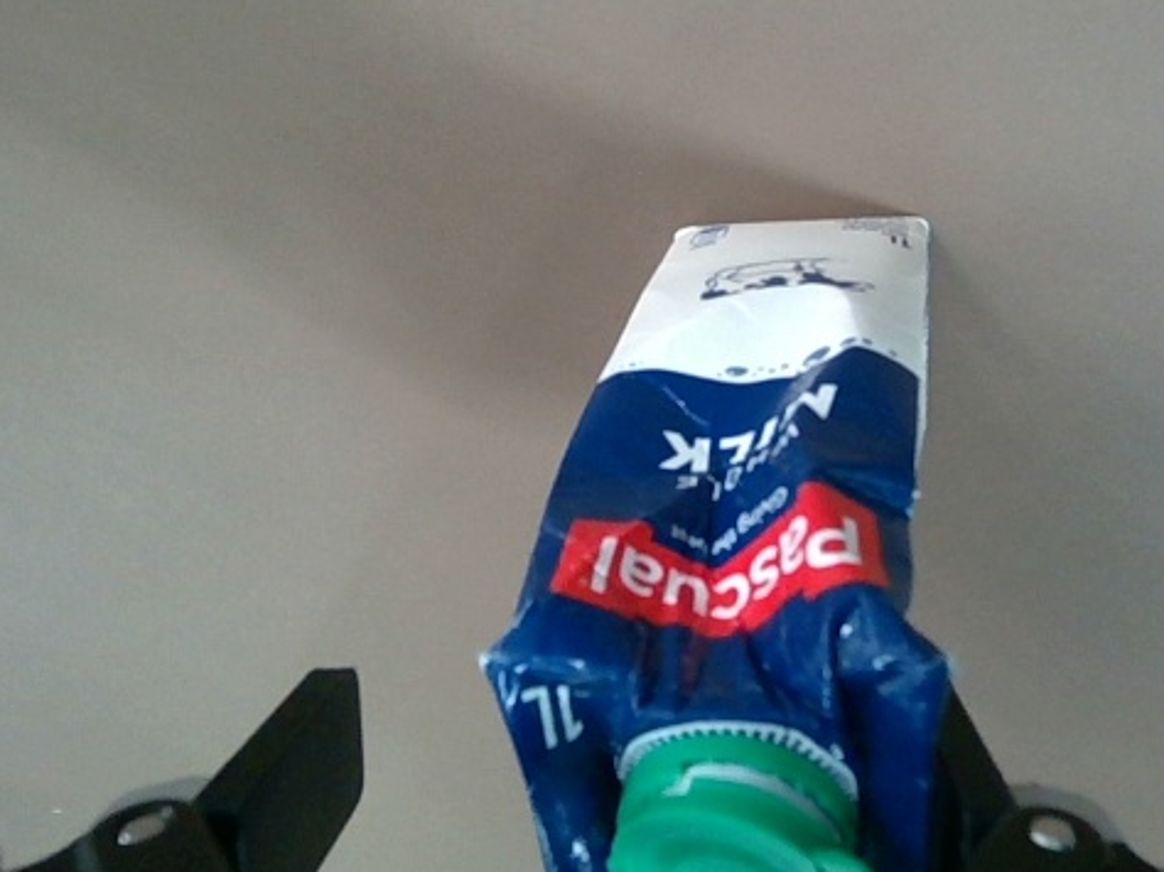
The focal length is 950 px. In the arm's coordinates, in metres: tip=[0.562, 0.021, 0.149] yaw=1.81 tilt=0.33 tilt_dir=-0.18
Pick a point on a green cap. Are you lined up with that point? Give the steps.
Green cap: pixel (733, 848)
Spot straight below the gripper: (728, 355)
Gap right in the picture ≈ 0.020 m
Gap up in the picture ≈ 0.024 m (as if seen from straight overhead; perspective puts the point's pixel below the landing spot)
Picture right, in the arm's axes = (cos(yaw), sin(yaw)) = (cos(1.81), sin(1.81)) = (-0.237, 0.972)
Picture up, in the arm's axes = (-sin(yaw), cos(yaw)) = (-0.972, -0.237)
Move = gap right · picture right + gap up · picture up = 0.020 · (-0.237, 0.972) + 0.024 · (-0.972, -0.237) = (-0.028, 0.014) m
Target = tip + move = (0.562, 0.021) + (-0.028, 0.014) = (0.534, 0.035) m
Distance to move = √((-0.028)² + 0.014²) = 0.031 m
Lined up (within 0.02 m)? 0.031 ≥ 0.02, so no
